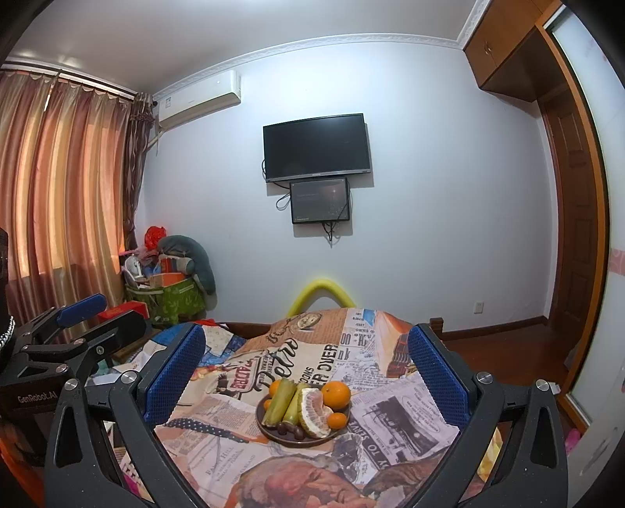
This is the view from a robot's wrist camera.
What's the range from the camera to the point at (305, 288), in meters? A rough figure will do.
About 1.77 m.

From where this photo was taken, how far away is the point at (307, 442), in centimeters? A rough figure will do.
34 cm, roughly.

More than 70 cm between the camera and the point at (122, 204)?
Yes

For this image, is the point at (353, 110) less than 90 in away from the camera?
Yes

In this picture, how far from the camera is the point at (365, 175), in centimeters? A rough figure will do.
It's about 156 cm away.

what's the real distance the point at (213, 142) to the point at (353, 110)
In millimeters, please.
It comes to 1148 mm.

